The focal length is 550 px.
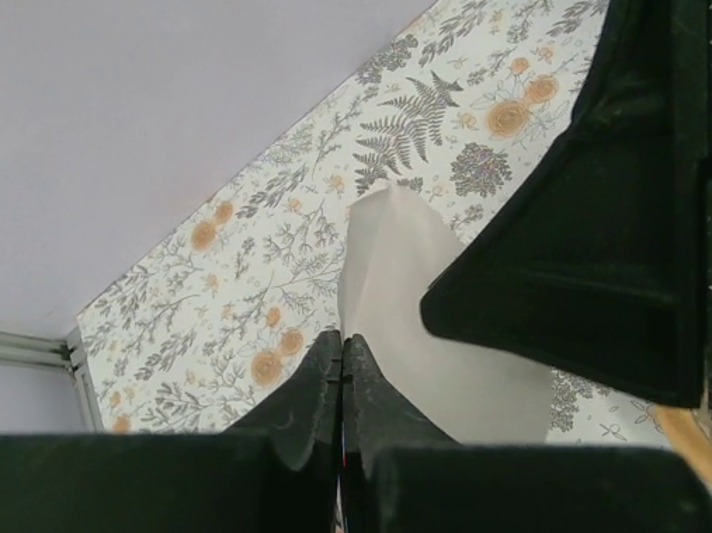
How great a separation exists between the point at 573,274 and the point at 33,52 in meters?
0.504

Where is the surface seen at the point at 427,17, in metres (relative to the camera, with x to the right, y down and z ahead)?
(0.081, -0.284, 0.622)

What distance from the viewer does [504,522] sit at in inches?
1.19

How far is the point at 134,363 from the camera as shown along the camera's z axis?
68.6 centimetres

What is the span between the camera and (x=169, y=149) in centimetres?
61.4

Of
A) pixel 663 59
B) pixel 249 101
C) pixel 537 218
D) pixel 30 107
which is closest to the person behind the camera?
pixel 663 59

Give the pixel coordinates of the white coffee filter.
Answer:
(392, 271)

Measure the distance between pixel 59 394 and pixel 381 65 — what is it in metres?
0.623

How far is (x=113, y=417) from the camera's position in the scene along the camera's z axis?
678 mm

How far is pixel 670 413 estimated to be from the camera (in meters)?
0.292

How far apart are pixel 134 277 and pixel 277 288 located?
0.239 meters

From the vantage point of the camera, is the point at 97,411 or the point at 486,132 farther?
the point at 97,411

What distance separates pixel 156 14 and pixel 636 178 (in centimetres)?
49.1

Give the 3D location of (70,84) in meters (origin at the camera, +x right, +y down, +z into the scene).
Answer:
(-0.264, -0.169, 0.501)

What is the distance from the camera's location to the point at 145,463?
0.105 feet

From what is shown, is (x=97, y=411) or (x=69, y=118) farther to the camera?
(x=97, y=411)

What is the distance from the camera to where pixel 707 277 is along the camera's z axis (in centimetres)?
10.5

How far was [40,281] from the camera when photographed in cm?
67.8
